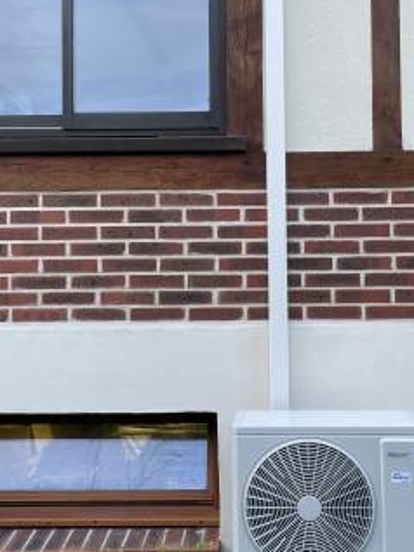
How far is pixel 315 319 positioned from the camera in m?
3.45

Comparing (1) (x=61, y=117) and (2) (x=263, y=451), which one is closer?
(2) (x=263, y=451)

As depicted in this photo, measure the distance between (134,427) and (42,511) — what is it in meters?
0.52

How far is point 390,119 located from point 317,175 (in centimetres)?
38

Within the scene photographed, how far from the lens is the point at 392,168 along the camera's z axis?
3.42 meters

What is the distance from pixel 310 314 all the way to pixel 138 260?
75cm

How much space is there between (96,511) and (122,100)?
178 cm

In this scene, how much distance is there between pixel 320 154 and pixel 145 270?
881 millimetres

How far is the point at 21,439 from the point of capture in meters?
3.73

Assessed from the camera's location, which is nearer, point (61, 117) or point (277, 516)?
point (277, 516)

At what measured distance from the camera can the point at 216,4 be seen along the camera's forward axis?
3660 millimetres

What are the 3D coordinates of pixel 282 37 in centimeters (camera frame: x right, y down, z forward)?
(31, -98, 339)

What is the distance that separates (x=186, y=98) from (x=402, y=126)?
0.96 meters

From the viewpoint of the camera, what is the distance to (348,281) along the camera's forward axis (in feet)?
11.3

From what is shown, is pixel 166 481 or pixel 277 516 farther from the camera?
pixel 166 481

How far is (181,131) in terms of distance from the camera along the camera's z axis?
3.65 meters

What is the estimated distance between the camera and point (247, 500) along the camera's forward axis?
10.0ft

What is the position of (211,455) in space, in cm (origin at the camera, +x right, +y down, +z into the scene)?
(2, 76, 363)

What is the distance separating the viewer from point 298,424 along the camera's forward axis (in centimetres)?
307

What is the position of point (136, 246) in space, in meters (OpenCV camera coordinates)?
(-0.29, -0.13, 3.51)

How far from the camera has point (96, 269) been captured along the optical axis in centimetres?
352
